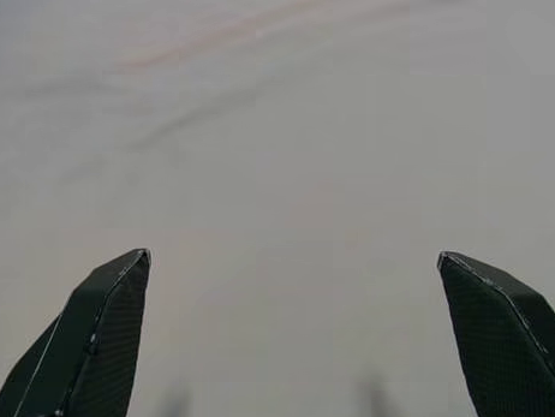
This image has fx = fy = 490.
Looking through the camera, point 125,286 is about 9.1 cm away.
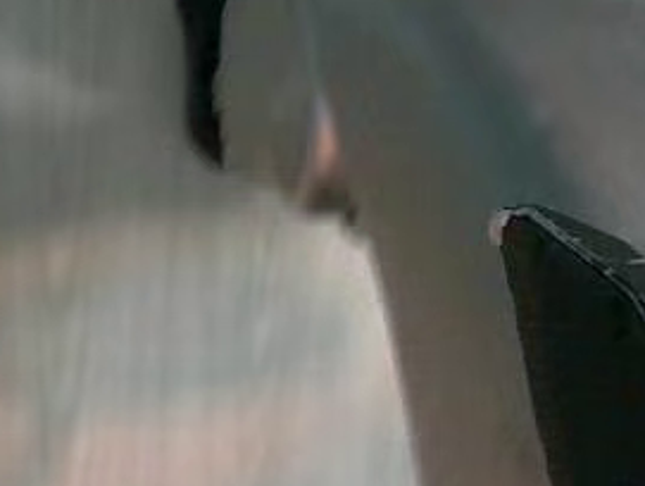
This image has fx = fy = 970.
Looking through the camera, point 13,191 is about 60.0 cm away.
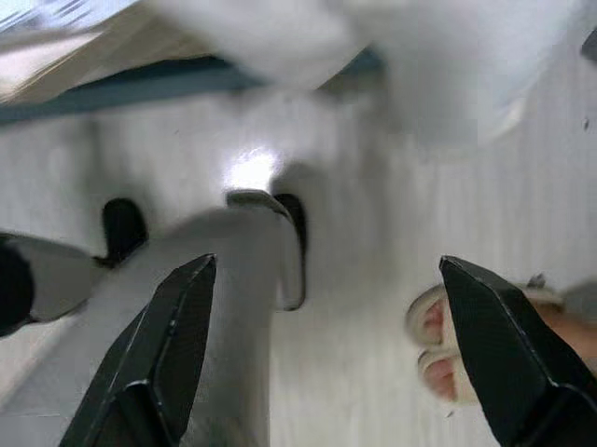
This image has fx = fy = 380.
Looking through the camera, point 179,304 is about 8.3 cm away.
